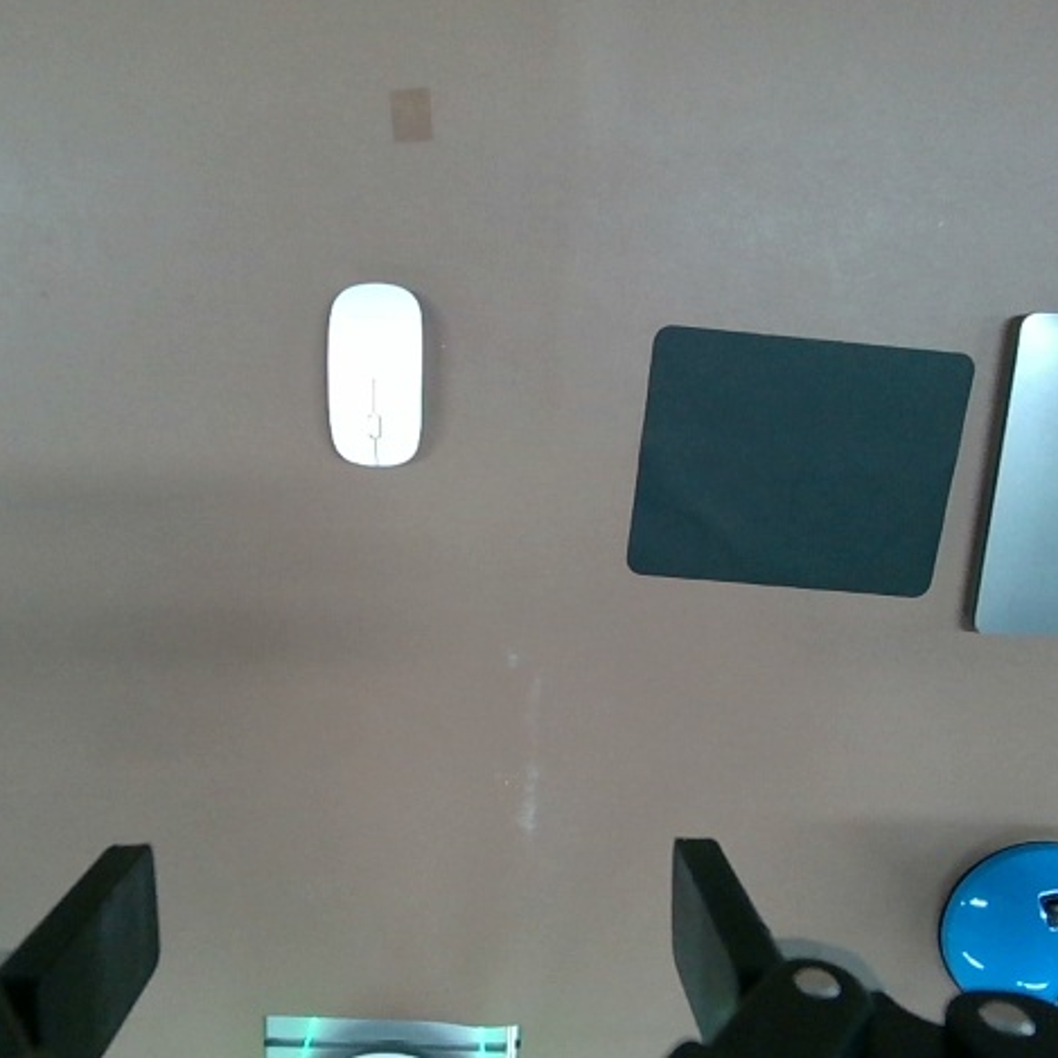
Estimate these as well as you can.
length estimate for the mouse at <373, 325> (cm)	11.3
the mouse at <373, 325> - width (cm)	5.8
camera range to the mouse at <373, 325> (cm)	53.7
